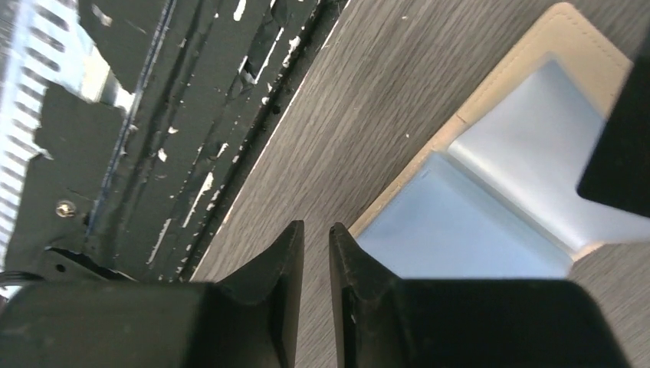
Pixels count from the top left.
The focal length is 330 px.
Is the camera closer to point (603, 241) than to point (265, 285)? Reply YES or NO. NO
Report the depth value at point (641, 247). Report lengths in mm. around 170 millimetres
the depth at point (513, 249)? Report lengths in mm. around 170 millimetres
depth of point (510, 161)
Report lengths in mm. around 155 millimetres
